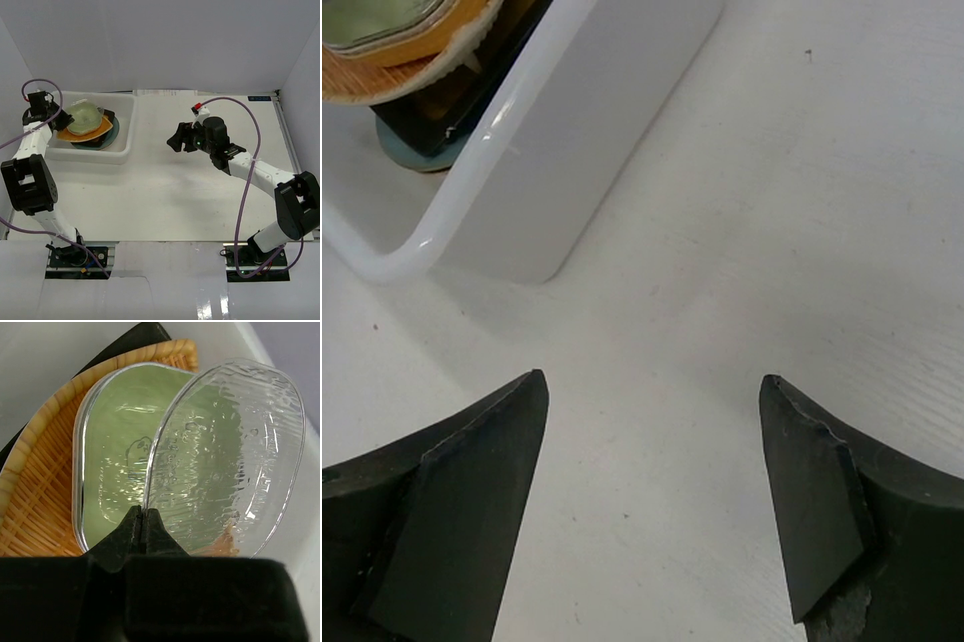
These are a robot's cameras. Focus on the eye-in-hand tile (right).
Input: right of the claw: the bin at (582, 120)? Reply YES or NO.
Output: NO
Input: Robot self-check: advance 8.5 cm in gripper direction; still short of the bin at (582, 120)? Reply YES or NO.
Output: YES
